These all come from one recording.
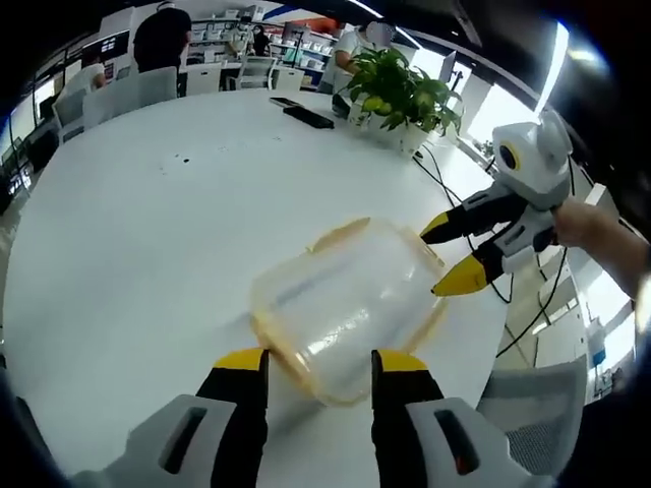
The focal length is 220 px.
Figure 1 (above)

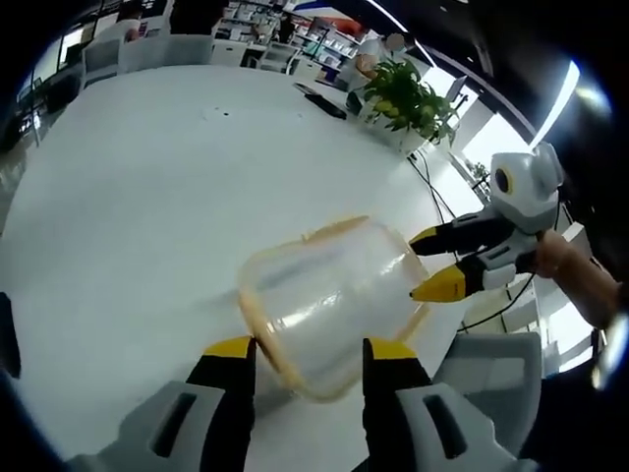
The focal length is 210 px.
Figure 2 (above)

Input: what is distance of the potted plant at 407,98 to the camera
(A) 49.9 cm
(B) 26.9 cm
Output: A
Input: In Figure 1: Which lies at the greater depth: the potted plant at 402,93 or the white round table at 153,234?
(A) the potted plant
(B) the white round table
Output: A
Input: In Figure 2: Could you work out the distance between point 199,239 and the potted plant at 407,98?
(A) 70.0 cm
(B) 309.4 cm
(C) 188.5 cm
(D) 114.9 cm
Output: A
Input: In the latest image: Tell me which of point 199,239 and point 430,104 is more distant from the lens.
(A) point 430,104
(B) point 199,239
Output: A
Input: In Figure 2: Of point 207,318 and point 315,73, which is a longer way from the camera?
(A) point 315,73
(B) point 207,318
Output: A
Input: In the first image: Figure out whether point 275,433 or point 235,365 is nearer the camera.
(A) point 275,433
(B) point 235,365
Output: B
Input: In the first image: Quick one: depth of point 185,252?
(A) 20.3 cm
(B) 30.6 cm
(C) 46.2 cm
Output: A
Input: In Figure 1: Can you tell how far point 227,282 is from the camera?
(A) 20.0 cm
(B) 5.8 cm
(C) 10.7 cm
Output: A
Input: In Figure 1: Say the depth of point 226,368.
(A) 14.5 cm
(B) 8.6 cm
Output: B
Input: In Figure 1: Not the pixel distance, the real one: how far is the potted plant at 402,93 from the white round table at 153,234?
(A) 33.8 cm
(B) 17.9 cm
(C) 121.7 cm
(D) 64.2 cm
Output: D
